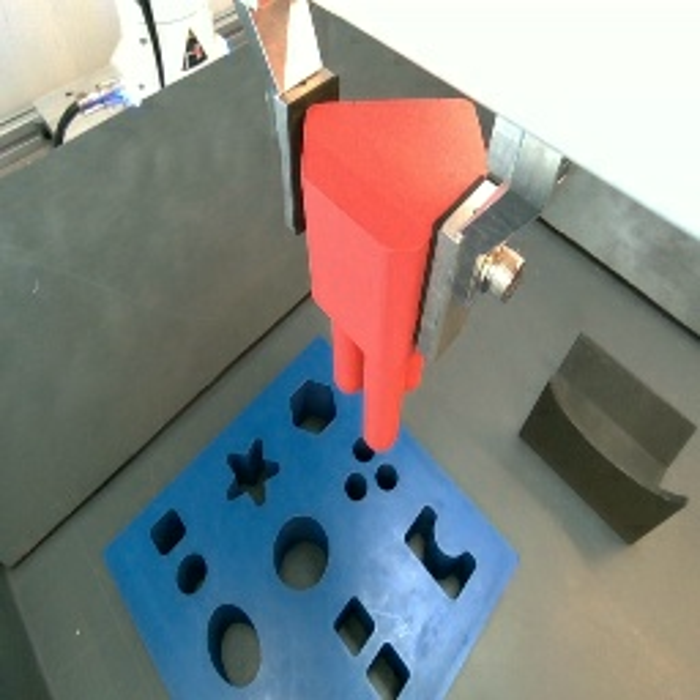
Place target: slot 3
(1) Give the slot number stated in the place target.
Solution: The place target is slot 3.
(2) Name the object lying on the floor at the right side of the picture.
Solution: A dark block with a curved cutout
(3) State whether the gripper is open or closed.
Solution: The gripper is closed on a red piece, with its jaws held apart by the piece's width.
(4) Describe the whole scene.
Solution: A gripper holds a red piece with rounded prongs pointing down above a blue board with holes of various shapes. A dark block with a curved cutout rests on the grey floor to the right, and dark grey panels stand around the area. Part of some white equipment is visible at the top left.
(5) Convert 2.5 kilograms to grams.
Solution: 2.5 kilograms is 2,500 grams.
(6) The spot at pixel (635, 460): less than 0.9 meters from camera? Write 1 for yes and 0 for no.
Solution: 1
